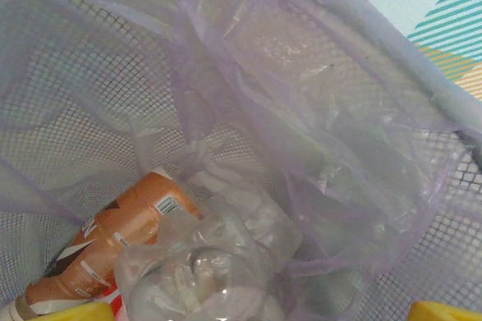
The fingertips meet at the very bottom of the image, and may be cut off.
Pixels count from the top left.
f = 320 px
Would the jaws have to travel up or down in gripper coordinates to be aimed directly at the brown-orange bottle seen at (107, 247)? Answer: down
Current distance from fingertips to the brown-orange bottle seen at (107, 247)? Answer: 17 centimeters
